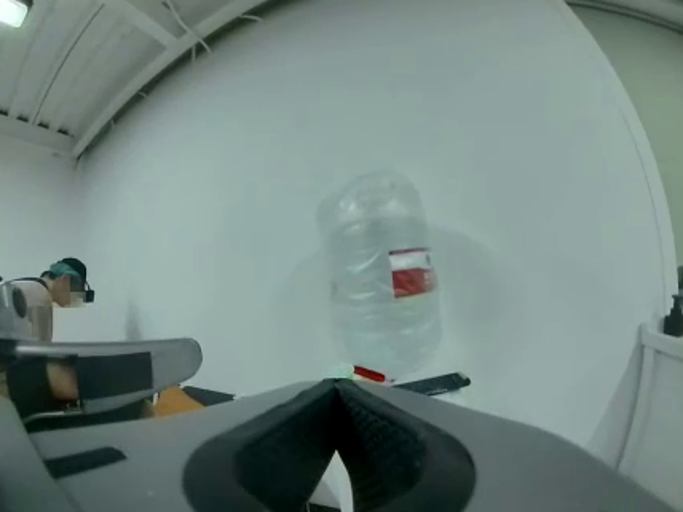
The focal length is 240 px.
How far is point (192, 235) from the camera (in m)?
1.069
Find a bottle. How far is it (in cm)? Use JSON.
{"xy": [382, 275], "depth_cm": 49.0}
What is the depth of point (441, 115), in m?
0.736
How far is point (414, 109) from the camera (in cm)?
76.6
